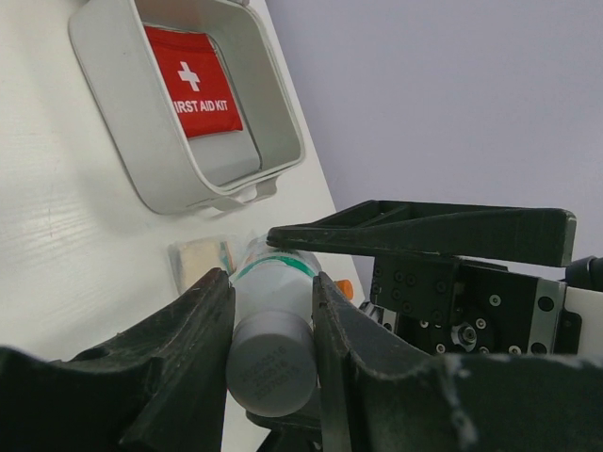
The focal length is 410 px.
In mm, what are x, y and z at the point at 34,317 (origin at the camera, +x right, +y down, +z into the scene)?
(-197, 68, 291)

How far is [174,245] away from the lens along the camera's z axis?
1.410ft

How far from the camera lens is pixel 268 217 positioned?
0.608 metres

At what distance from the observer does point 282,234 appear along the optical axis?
0.183m

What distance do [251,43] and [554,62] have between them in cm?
49.3

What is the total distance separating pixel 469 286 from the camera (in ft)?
0.685

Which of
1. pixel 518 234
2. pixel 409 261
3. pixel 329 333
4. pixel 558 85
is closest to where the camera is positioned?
pixel 329 333

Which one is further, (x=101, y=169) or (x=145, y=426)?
(x=101, y=169)

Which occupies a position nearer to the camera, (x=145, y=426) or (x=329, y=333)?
(x=145, y=426)

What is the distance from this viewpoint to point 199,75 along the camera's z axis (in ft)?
1.584

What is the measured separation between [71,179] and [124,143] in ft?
0.207

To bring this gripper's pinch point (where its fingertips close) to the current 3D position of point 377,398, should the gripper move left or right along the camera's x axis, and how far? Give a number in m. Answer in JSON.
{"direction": "right", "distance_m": 0.019}

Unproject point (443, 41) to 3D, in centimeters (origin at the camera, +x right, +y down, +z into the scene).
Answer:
(24.9, -32.5, 73.1)

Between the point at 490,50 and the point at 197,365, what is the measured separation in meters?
0.779

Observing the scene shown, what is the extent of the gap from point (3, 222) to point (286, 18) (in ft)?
2.331

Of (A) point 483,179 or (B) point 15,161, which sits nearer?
(B) point 15,161

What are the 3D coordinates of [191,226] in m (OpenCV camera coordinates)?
(-0.125, 0.001, 0.459)

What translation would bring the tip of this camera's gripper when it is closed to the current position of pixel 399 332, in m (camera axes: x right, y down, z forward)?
(0.064, 0.041, 0.077)

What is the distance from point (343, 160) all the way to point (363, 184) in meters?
0.063

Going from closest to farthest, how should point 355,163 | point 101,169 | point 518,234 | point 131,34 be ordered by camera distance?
point 518,234, point 131,34, point 101,169, point 355,163

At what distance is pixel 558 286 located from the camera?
0.181 metres

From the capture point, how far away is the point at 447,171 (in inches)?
30.52

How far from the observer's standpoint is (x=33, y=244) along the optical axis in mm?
304

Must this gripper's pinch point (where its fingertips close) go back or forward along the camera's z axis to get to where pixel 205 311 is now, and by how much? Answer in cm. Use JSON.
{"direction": "back", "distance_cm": 4.8}

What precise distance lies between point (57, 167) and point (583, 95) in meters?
0.755

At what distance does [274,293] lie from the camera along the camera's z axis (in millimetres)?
137

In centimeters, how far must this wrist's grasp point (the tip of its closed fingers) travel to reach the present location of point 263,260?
1.3
